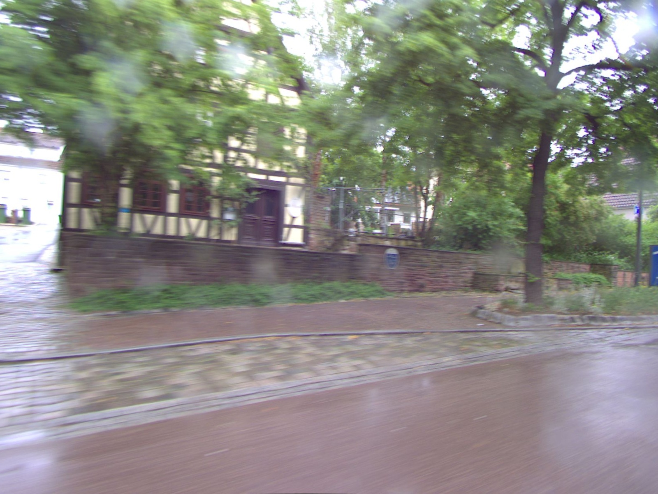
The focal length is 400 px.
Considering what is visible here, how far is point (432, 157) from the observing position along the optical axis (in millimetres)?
9275

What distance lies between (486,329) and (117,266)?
796 centimetres

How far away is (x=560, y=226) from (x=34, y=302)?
1887cm

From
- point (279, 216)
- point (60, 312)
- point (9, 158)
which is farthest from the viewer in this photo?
point (9, 158)

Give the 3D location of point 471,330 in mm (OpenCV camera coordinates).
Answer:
(2697, 1529, 7839)

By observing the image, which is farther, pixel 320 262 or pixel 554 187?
pixel 554 187

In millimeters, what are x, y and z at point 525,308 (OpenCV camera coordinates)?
(4253, 1288, 9008)

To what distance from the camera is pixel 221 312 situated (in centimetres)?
814

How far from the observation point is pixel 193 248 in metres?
9.74

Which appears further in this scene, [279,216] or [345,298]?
[279,216]

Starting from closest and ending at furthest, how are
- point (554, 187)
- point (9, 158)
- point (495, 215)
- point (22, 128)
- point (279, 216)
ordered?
point (22, 128) → point (279, 216) → point (495, 215) → point (554, 187) → point (9, 158)

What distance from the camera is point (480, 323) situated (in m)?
8.31

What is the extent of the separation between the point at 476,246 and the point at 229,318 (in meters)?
12.7

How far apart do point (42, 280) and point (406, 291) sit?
9920 millimetres

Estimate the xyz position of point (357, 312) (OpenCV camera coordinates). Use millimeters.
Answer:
(610, 1376, 8942)

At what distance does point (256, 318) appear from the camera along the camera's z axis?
7.71 m

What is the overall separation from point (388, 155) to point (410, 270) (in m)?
5.44

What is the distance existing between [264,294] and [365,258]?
3.97 meters

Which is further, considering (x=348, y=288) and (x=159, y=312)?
(x=348, y=288)

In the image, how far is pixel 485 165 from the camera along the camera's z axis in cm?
1219

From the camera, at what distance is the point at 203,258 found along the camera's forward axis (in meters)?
9.87

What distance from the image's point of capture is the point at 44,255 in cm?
1284

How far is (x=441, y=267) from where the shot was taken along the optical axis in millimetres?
14341
